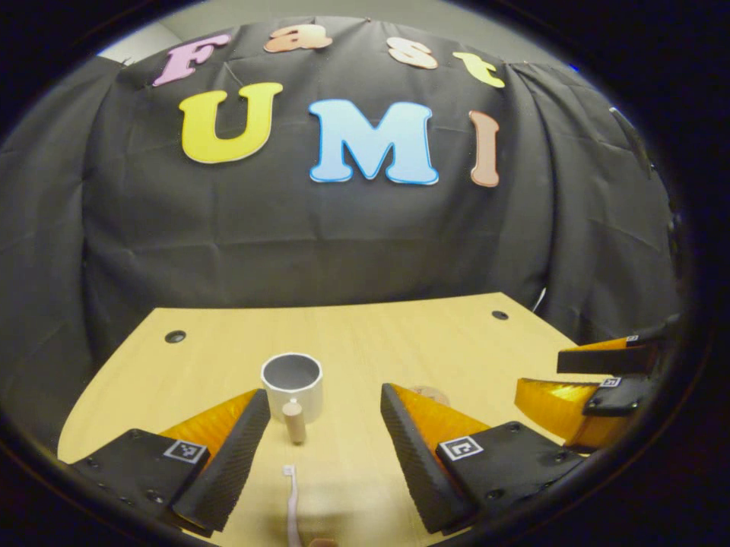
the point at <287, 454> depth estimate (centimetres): 22.6
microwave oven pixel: not in view
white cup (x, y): <292, 379>
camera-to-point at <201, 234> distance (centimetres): 56.7
